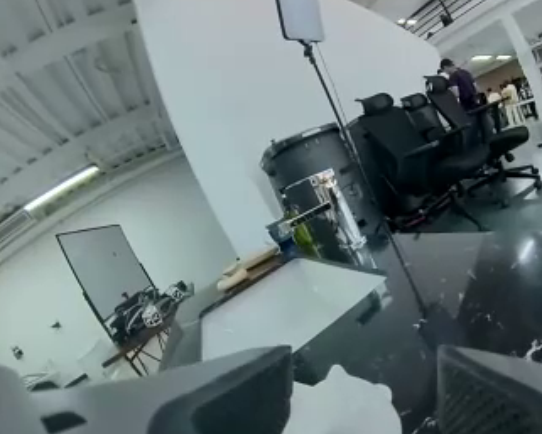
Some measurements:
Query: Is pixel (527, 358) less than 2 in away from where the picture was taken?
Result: No
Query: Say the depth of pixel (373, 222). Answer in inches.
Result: Approx. 65.3 in
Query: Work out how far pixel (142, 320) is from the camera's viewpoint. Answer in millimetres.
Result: Approx. 1466 mm
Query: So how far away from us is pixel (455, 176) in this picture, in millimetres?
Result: Approx. 1249 mm
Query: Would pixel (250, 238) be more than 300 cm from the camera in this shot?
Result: No
